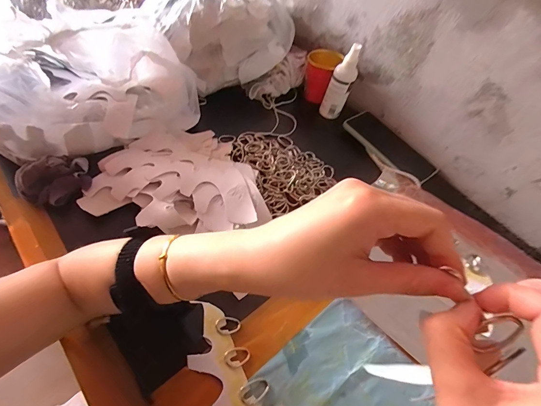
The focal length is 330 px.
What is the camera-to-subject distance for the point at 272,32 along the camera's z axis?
57.3 cm

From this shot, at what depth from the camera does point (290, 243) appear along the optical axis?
199mm

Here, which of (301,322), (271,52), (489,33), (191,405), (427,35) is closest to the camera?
(191,405)

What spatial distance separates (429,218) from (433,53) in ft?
1.429

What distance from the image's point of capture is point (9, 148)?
0.406 meters

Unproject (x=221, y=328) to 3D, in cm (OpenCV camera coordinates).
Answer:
(-5.6, 14.2, 37.3)

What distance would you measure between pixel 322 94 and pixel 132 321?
49.2 centimetres

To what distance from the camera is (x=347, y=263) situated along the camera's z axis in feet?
0.648

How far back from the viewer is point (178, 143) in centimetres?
50.4

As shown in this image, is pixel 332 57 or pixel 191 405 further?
pixel 332 57

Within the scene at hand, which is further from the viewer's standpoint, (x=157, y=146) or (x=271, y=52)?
(x=271, y=52)

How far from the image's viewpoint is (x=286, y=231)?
20.7 centimetres

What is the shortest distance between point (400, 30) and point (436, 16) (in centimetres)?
5.4

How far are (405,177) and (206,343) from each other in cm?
39.1

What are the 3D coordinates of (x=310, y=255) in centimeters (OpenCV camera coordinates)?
(2.2, 3.1, 19.6)

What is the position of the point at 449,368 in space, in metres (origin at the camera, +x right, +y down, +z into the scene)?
(0.090, 0.084, 0.179)

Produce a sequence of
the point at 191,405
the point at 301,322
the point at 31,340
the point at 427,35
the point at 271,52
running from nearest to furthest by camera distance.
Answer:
the point at 31,340, the point at 191,405, the point at 301,322, the point at 427,35, the point at 271,52

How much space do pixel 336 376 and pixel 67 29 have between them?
1.863 ft

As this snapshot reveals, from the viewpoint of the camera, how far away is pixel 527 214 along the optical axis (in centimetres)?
53.3

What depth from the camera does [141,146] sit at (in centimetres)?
48.5

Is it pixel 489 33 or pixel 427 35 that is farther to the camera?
pixel 427 35

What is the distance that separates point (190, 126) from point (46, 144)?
21.3 cm

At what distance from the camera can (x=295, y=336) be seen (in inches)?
15.39
